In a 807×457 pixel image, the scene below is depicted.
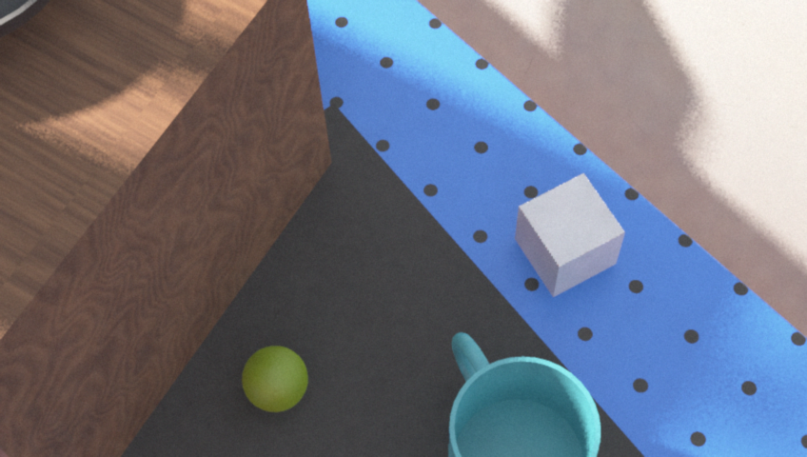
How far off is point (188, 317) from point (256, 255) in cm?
7.8

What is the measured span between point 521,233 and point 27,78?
353mm

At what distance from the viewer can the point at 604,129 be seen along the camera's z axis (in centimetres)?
132.4

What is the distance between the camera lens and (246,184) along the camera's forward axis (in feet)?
2.748

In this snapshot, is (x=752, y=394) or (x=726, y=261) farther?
(x=726, y=261)

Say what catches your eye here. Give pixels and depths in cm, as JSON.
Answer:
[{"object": "block", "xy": [568, 234], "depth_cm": 87.8}]

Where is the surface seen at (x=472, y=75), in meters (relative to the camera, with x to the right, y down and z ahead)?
(0.051, -0.114, 0.993)

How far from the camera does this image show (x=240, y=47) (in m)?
0.734

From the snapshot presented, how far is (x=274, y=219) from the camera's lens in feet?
3.001

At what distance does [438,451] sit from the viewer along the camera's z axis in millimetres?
868

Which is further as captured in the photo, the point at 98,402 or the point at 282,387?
the point at 282,387

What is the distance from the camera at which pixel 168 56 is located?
722 millimetres

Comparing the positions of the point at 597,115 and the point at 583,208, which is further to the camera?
the point at 597,115

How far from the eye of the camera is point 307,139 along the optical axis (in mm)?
897

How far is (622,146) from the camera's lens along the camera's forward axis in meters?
1.318

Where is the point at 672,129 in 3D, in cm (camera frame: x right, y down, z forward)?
(24.6, -9.0, 122.2)

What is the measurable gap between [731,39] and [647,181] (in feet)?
0.951
